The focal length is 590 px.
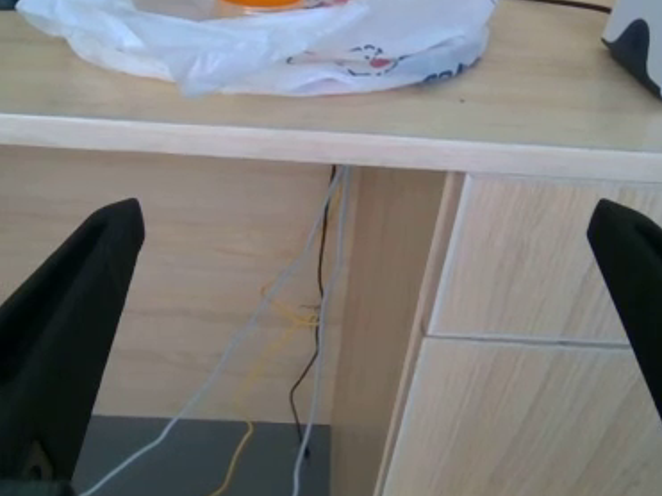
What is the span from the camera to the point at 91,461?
1.14 m

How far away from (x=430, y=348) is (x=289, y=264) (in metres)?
0.55

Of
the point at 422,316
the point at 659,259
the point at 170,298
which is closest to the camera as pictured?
the point at 659,259

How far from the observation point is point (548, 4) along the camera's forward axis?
1.688 ft

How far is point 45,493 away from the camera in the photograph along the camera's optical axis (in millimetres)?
65

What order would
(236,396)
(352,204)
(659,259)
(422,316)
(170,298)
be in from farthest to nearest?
1. (236,396)
2. (170,298)
3. (352,204)
4. (422,316)
5. (659,259)

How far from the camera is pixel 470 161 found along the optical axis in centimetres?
31.9

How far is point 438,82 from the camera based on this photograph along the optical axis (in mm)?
368

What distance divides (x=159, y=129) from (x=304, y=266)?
0.64m

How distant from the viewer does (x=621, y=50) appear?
1.335 feet

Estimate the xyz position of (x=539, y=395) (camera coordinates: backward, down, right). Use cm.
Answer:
(-45.1, 11.3, 16.0)

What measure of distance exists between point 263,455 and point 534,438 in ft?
2.55

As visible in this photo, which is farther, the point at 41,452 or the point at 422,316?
the point at 422,316

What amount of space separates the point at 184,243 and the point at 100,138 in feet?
2.11

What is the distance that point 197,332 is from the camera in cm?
107.0

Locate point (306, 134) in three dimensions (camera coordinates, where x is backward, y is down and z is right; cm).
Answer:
(-31.3, -6.0, -1.4)

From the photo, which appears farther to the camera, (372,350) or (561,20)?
(372,350)

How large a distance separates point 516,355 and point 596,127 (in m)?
0.17

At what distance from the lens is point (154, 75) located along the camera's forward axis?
339mm

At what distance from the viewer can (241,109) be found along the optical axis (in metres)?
0.33

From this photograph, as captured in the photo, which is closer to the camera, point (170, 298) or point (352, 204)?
point (352, 204)

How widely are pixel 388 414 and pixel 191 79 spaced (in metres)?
0.34

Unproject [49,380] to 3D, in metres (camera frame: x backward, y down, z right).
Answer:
(-0.086, 0.020, -0.042)
